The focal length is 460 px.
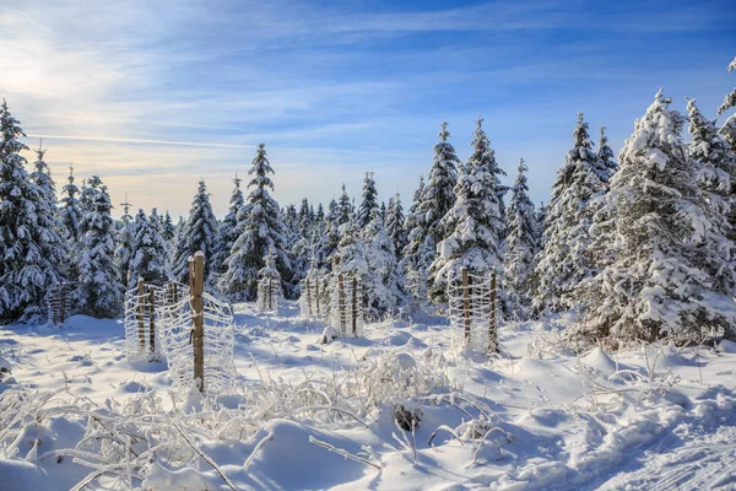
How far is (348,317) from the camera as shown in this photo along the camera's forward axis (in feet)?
52.5

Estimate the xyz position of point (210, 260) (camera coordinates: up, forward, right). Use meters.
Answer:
(-1.23, 37.00, -12.67)

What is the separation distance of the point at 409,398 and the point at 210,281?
114 ft

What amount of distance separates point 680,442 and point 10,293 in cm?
2560

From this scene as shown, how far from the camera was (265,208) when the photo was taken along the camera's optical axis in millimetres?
32469

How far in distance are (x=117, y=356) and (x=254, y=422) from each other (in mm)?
10834

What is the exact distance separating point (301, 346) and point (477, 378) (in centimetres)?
841

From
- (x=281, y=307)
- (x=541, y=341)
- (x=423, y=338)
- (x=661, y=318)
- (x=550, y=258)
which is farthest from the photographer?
(x=281, y=307)

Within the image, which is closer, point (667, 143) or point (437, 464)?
point (437, 464)

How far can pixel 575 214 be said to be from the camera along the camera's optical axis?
18516 millimetres

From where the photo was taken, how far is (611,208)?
31.8ft

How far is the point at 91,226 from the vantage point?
23.9 m

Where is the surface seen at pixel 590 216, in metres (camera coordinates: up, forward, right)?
(1.17, 18.61, 9.00)

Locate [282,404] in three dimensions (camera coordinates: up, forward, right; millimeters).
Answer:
(-1507, 4367, -809)

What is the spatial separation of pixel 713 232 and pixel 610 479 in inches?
340

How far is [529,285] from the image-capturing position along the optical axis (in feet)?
73.7

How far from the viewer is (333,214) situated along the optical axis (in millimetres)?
38875

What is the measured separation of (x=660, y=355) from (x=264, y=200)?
28.0 m

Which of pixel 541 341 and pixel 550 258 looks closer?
pixel 541 341

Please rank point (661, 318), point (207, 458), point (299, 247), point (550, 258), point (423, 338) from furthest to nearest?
point (299, 247), point (550, 258), point (423, 338), point (661, 318), point (207, 458)

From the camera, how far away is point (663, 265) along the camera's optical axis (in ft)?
29.7

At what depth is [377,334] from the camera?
1655cm

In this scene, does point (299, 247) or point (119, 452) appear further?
point (299, 247)
